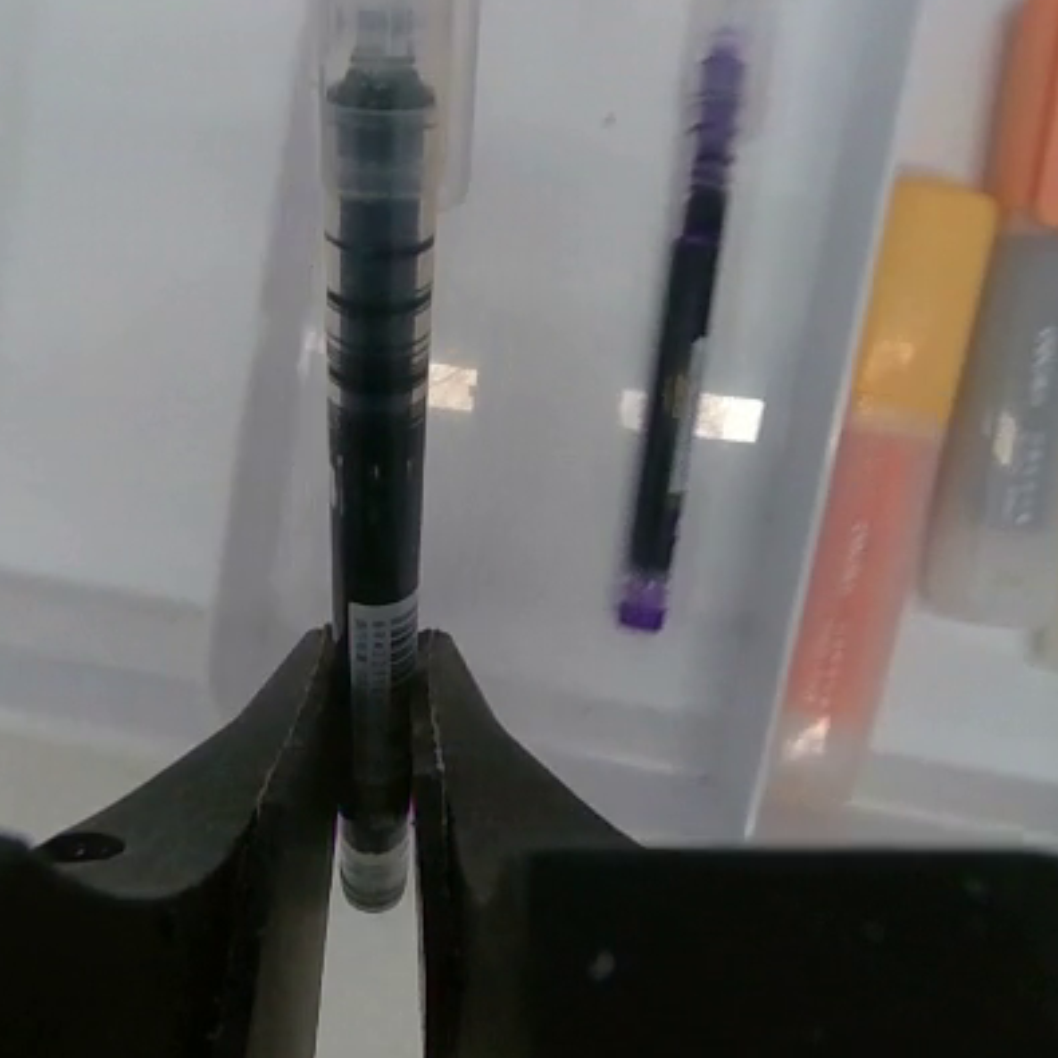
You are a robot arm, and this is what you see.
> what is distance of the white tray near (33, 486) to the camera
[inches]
The depth is 9.0 in.
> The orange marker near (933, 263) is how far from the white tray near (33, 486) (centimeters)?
I get 18.5 cm.
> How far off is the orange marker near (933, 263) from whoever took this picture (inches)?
Estimated at 7.3 in.
